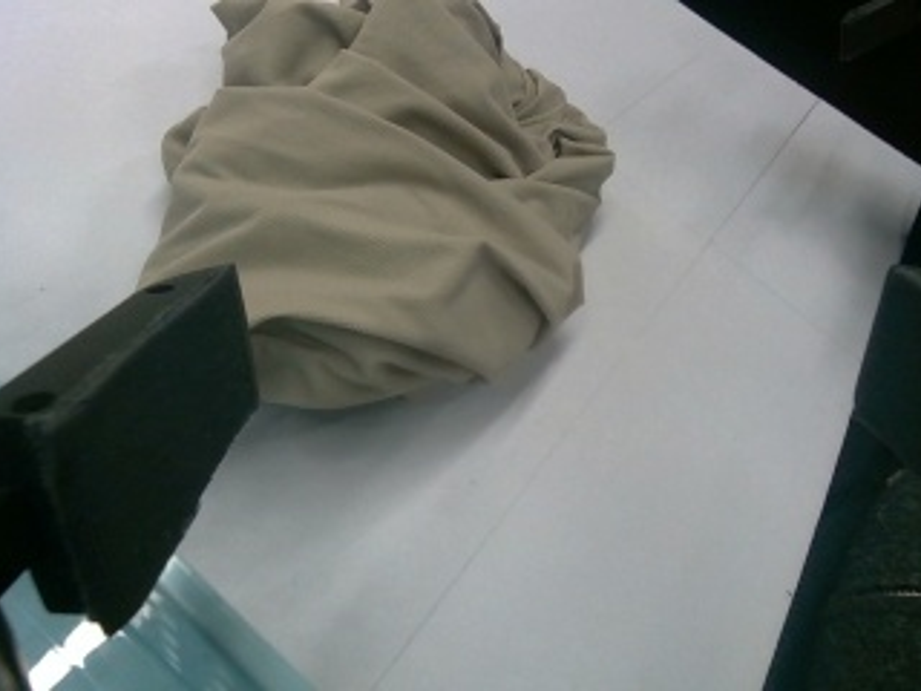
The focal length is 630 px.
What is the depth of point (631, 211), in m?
0.342
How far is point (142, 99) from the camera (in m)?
0.271
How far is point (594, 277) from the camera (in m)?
0.303
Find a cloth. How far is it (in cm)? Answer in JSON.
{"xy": [384, 188], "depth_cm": 20.9}
